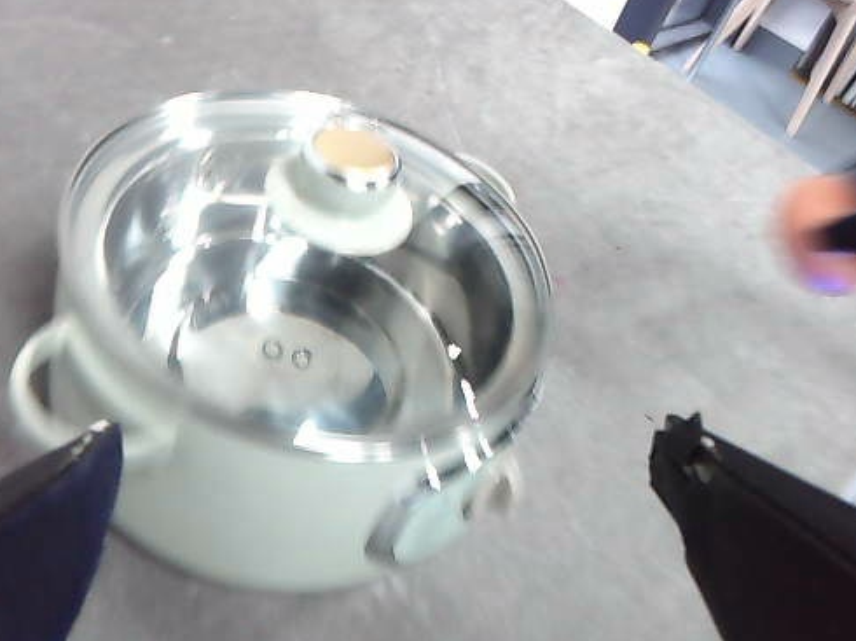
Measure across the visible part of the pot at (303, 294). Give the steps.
True span ≈ 21.8 cm
Opposite edges: (60, 275), (528, 412)
Span in pixels = sqrt((528 - 60)^2 + (412 - 275)^2) = 488 px
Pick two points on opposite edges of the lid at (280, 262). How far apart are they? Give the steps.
True span ≈ 23.8 cm
Opposite edges: (66, 193), (542, 347)
Span in pixels = sqrt((542 - 66)^2 + (347 - 193)^2) = 500 px
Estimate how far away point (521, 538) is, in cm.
46.5
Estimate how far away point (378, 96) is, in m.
0.755
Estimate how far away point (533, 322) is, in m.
0.406
